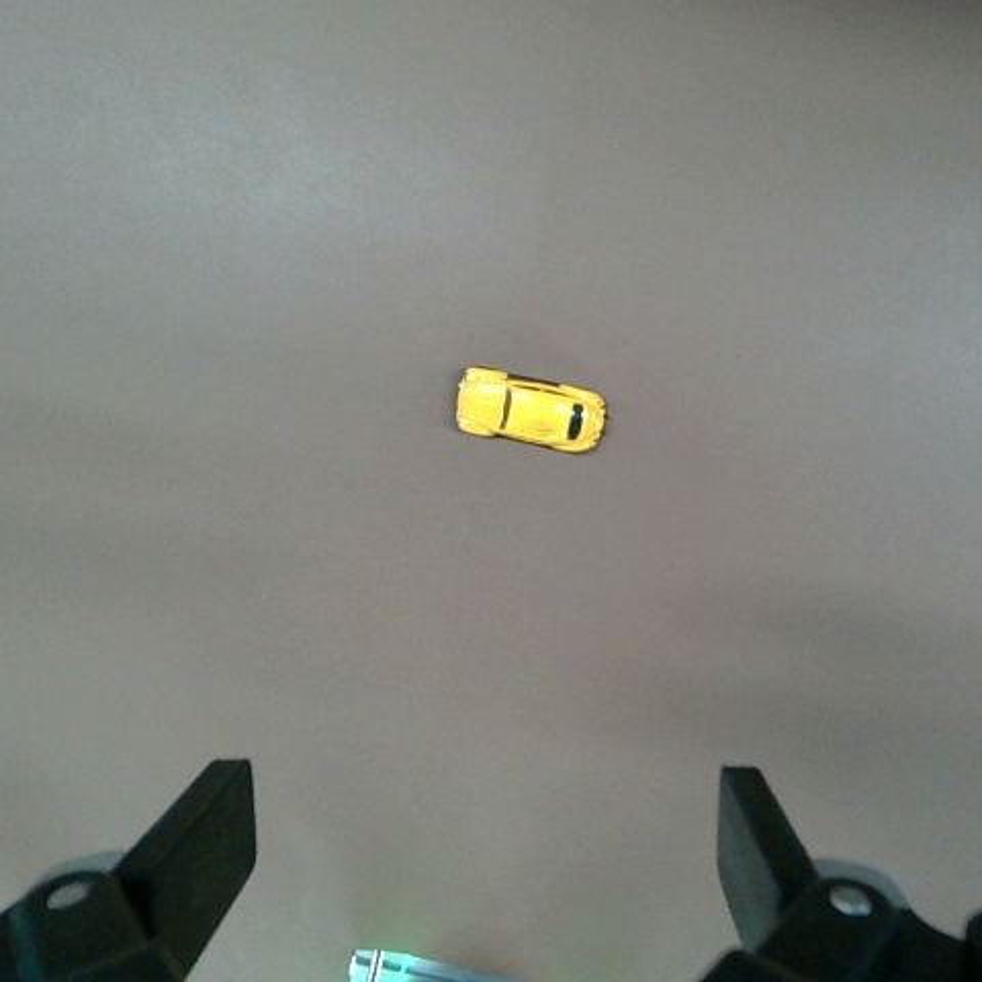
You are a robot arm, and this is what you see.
Can you confirm the jaws are lined up with the yellow beetle car to within 4 cm?
Options: No | Yes
Answer: No
How far is the yellow beetle car beyond where the jaws currently end, along the gripper axis?
Options: 73.6 cm | 40.1 cm
Answer: 40.1 cm
